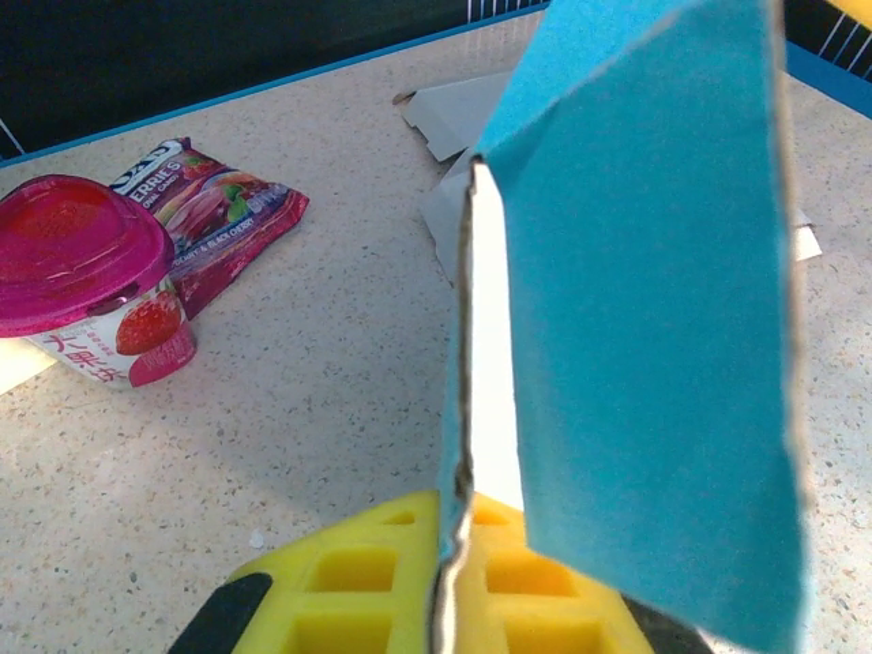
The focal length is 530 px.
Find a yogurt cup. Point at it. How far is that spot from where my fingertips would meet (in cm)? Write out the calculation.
Where the fingertips would meet: pixel (443, 521), depth ~ 9.3 cm
Yogurt cup: pixel (86, 258), depth ~ 25.2 cm
Forward = object depth - fingertip depth = 25.2 - 9.3 = 15.9 cm
Right of the fingertips ~ -16.9 cm
Down from the fingertips ~ -6.7 cm
Straight-line distance = sqrt(forward**2 + right**2 + down**2) = sqrt(15.9**2 + (-16.9)**2 + (-6.7)**2) = 24.2 cm
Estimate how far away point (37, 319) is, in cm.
24.8
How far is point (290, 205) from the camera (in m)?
0.406
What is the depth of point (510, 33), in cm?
60.9
